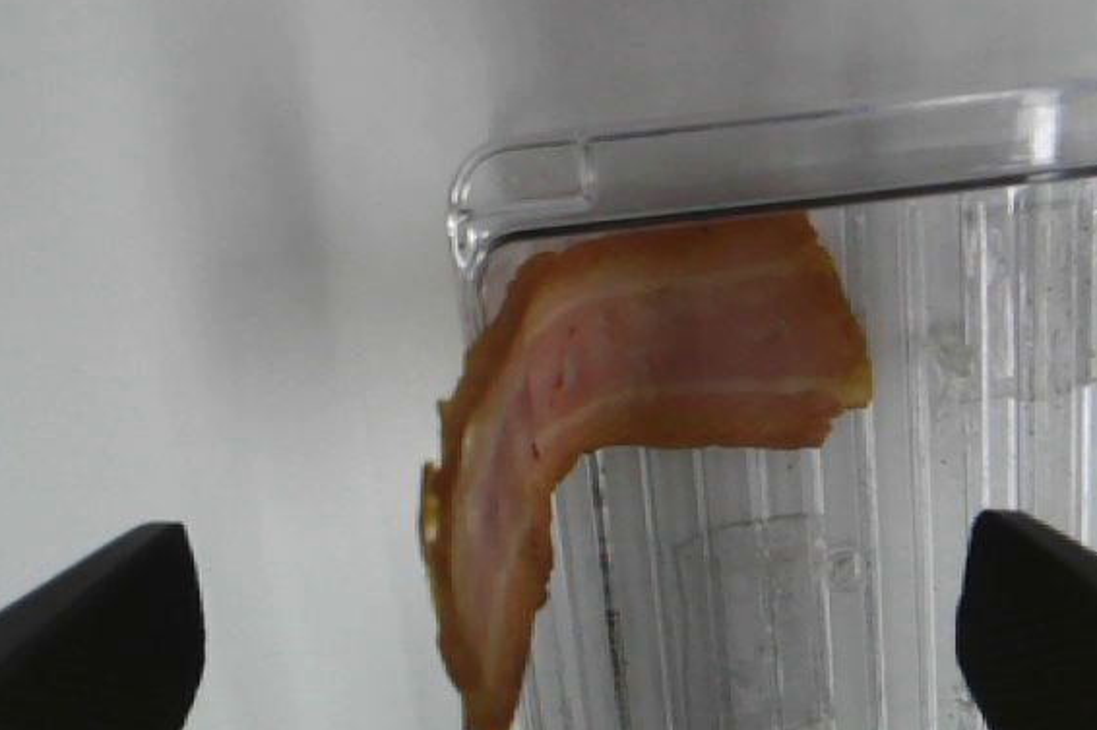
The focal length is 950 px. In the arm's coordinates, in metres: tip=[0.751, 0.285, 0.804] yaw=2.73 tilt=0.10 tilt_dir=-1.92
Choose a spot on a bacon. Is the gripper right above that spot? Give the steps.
Bacon: at (702, 335)
Spot straight below the gripper: (575, 424)
Error right in the image: about 0.024 m
Error up in the image: about 0.015 m
Image right, in the arm's axes = (cos(yaw), sin(yaw)) = (cos(2.73), sin(2.73)) = (-0.916, 0.400)
Image up, in the arm's axes = (-sin(yaw), cos(yaw)) = (-0.400, -0.916)
Move = error right * image right + error up * image up = 0.024 * (-0.916, 0.400) + 0.015 * (-0.400, -0.916) = (-0.028, -0.004) m
Target = tip + move = (0.751, 0.285) + (-0.028, -0.004) = (0.723, 0.281) m
Length of the move = sqrt((-0.028)^2 + (-0.004)^2) = 0.028 m
Lined up (within 0.02 m)? 0.028 >= 0.02, so no
